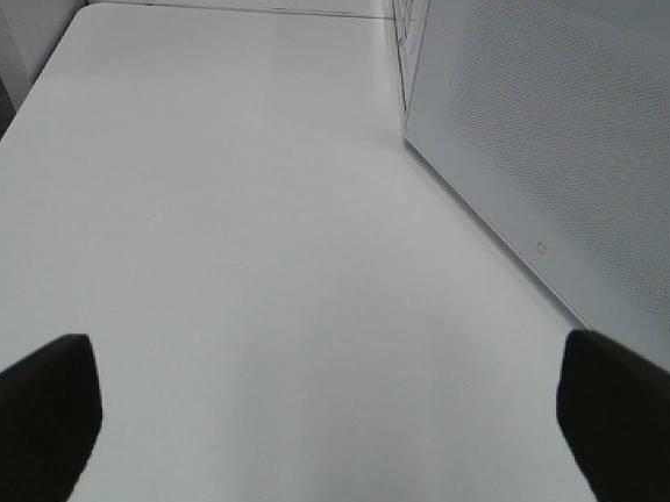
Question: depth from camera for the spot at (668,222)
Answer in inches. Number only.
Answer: 11.9

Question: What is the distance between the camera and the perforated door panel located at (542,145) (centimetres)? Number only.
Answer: 36.6

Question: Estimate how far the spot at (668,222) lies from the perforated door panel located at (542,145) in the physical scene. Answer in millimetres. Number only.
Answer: 92

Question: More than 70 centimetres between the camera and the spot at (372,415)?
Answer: no

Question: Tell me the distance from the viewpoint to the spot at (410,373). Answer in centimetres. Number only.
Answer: 37.1

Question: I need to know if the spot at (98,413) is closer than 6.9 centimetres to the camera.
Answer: no

